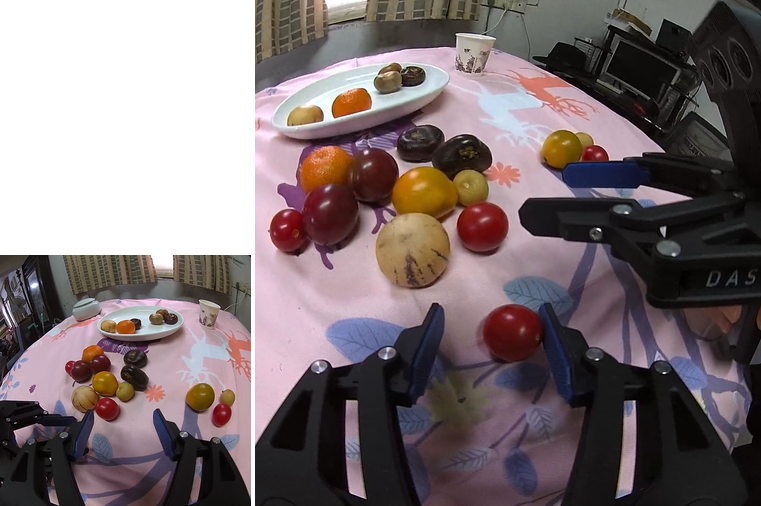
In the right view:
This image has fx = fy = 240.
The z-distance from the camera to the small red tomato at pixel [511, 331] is 10.2 centimeters.
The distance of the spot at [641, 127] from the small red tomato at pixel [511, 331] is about 105.6 centimeters.
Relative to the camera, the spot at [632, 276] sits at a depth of 17.1 centimeters.
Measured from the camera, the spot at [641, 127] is 79.6 centimeters away.
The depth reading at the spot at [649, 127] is 76.0 centimeters.
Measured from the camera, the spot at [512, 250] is 15.9 centimeters away.
